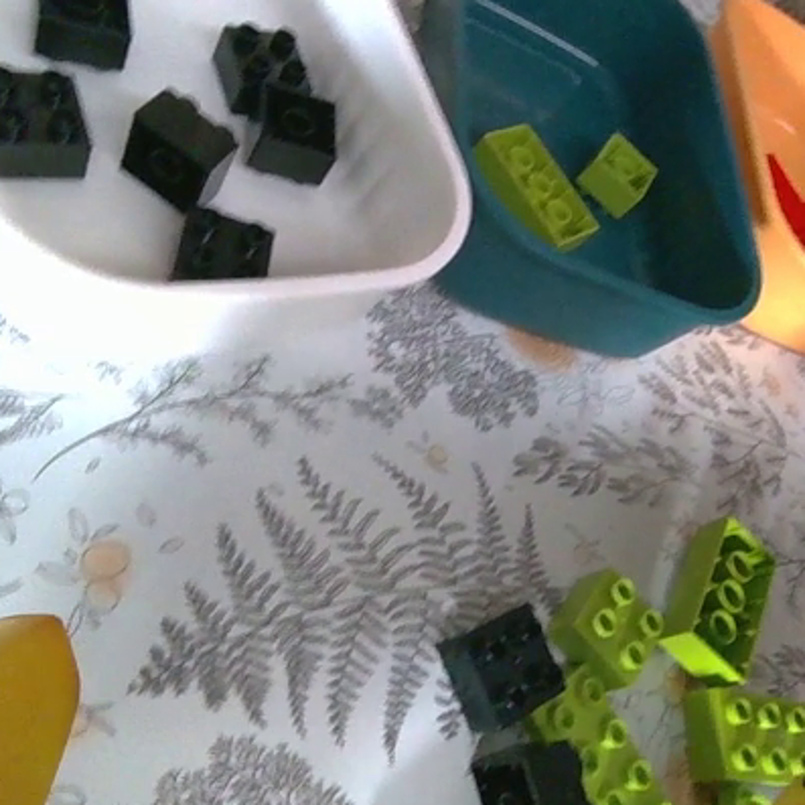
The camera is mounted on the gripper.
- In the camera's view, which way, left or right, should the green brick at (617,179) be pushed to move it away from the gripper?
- right
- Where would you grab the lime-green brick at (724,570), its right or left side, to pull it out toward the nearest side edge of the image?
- right
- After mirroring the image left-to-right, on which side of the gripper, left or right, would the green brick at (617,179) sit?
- left
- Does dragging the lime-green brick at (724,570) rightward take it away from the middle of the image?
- yes
